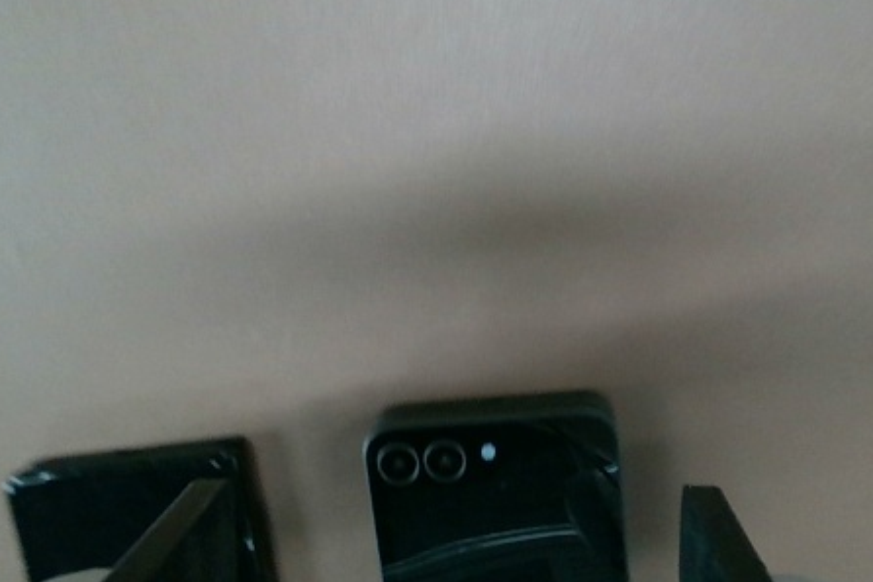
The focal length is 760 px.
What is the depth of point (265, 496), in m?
0.23
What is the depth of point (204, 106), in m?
0.21
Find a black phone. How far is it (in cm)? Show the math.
Location: (494, 490)
Edges: (378, 547), (623, 527)
Apparent size = sqrt((623 - 378)**2 + (547 - 527)**2) = 246 px
Real size ~ 7.1 cm
Distance = focal length * real size / apparent size = 760 * 7.1 / 246 = 21.9 cm
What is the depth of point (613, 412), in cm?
21.7
